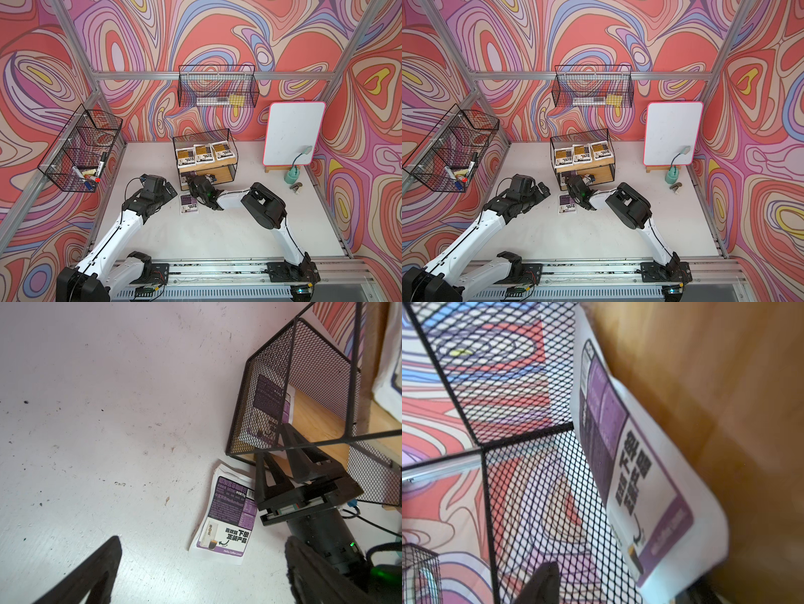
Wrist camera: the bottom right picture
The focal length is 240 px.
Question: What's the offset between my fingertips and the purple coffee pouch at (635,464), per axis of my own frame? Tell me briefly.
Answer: Shift 0.5 cm right, 3.5 cm up and 2.2 cm forward.

